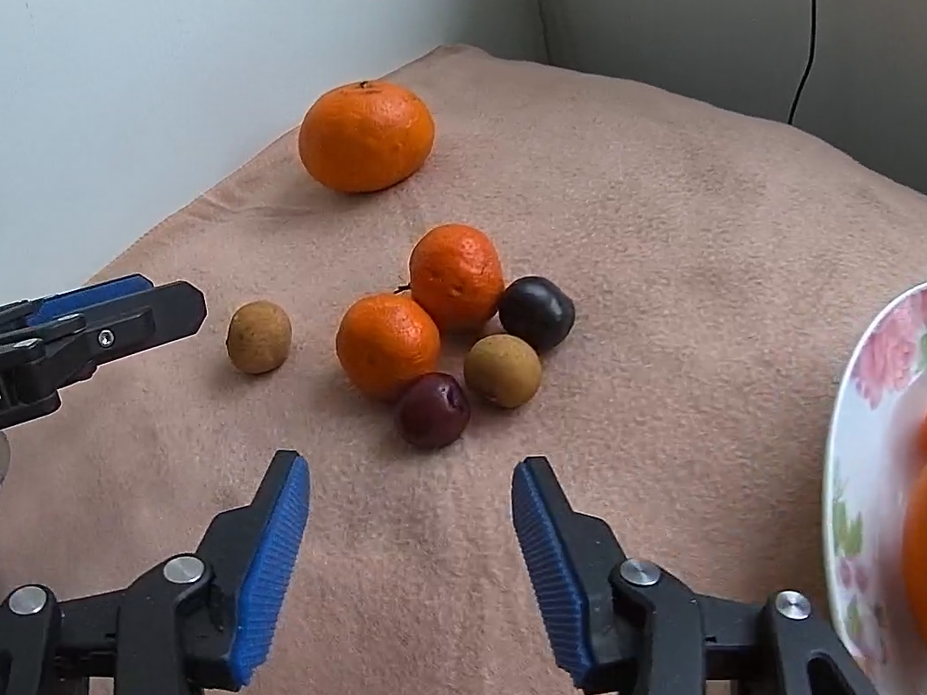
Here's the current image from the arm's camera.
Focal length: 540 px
the dark red fruit seen at 433,412 aperture needed: 2.5 centimeters
breadth of the large orange seen at 364,135: 7.3 centimeters
closer: the large orange seen at 364,135 or the dark red fruit seen at 433,412: the dark red fruit
